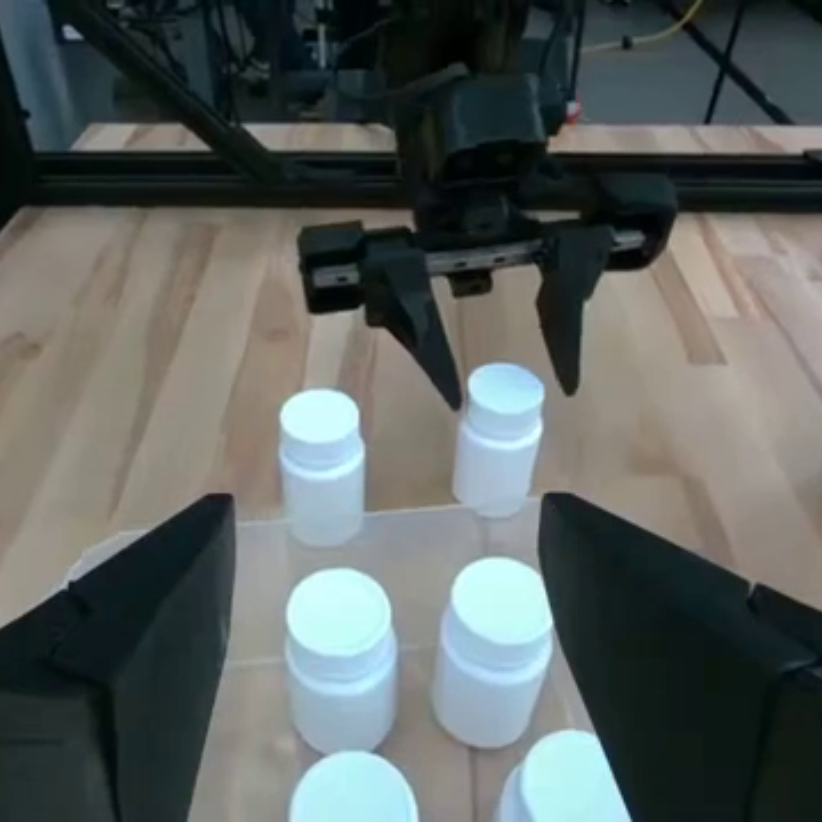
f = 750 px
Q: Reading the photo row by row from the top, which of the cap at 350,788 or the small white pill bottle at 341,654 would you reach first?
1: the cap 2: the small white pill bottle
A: 2
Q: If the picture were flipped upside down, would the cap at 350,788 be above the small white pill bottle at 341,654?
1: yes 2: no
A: 1
